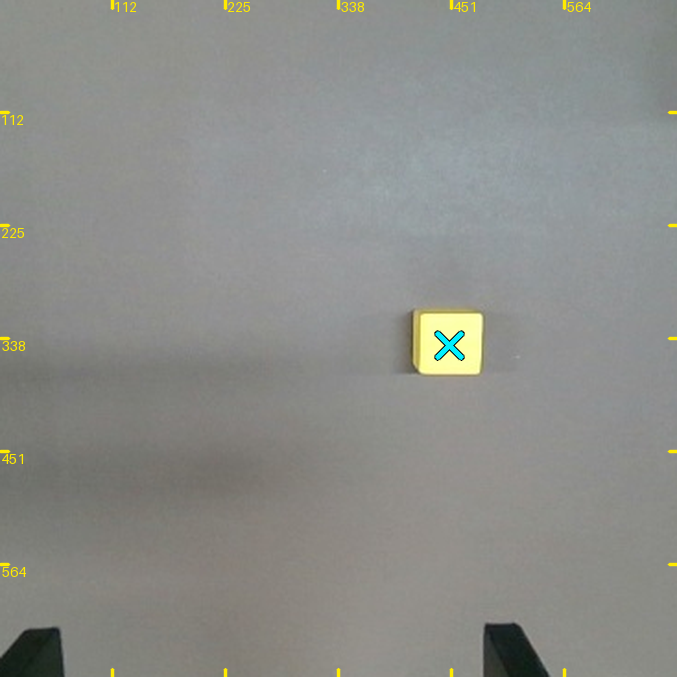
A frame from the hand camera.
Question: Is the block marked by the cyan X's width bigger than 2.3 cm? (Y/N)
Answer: Y

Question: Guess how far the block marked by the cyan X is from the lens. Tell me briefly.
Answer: Depth: 57.8 cm.

